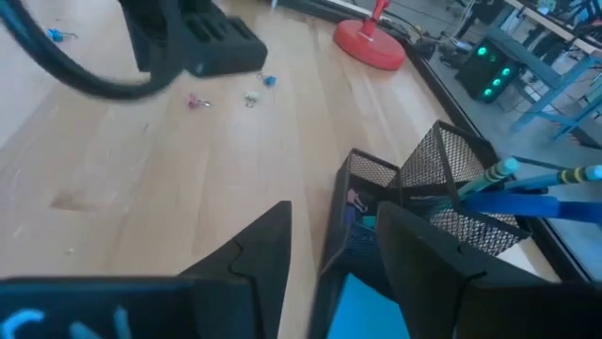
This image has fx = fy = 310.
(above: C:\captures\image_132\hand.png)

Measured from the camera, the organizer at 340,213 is 248 mm away.
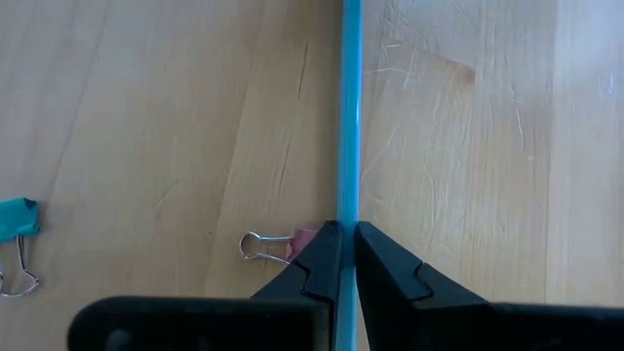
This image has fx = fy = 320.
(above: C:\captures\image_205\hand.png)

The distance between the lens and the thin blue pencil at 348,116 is 118 mm.
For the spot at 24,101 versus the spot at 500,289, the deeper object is the spot at 500,289.
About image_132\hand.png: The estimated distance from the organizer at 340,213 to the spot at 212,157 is 128 mm.
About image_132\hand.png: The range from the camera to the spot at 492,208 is 171 mm.
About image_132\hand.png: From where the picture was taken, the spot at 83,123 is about 258 mm away.
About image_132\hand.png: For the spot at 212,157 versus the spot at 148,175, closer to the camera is the spot at 148,175.
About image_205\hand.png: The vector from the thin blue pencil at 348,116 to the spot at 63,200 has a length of 94 mm.
